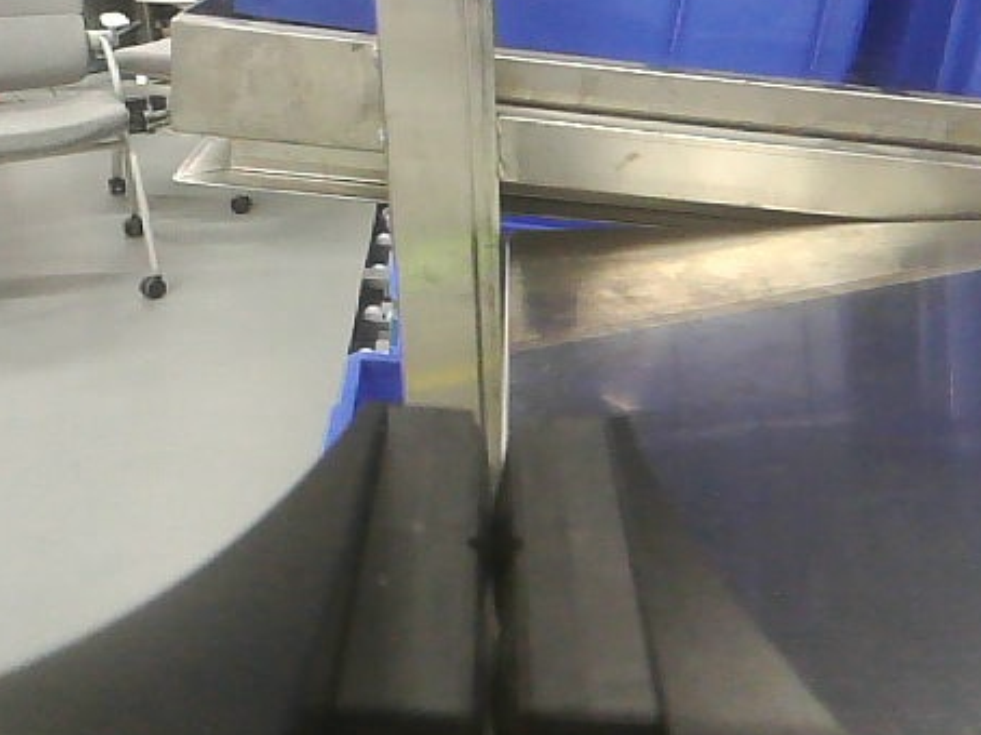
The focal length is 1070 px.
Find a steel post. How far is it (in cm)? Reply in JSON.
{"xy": [431, 81], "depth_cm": 55.8}
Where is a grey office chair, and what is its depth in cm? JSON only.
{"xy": [9, 63], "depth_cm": 263.6}
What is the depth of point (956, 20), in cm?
69.2
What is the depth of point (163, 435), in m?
2.031
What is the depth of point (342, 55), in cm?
62.7
